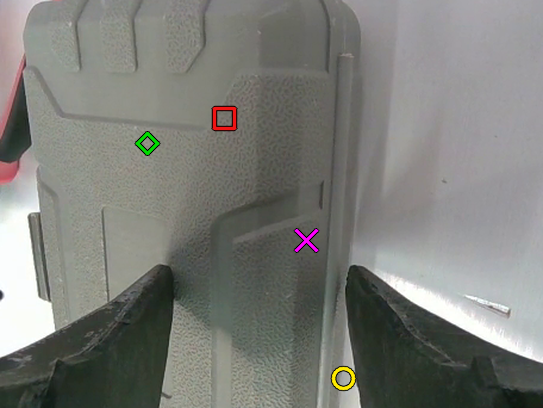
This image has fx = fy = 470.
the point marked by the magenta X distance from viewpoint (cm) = 12
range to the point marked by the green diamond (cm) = 13
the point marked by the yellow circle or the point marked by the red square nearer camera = point marked by the red square
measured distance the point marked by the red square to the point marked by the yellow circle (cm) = 11
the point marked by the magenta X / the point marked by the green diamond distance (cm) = 5
